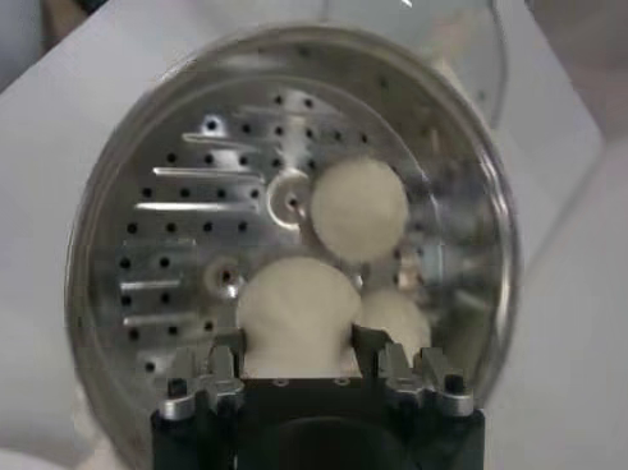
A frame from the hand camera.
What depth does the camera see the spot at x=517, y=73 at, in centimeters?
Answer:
approx. 62.3 cm
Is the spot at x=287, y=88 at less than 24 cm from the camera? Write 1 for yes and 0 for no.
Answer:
0
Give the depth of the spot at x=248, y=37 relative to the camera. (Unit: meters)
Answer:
approx. 0.219 m
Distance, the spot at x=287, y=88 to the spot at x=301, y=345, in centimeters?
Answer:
approx. 18.5 cm
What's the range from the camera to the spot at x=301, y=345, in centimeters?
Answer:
approx. 21.6 cm
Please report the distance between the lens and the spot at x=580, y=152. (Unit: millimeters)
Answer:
approx. 690 mm
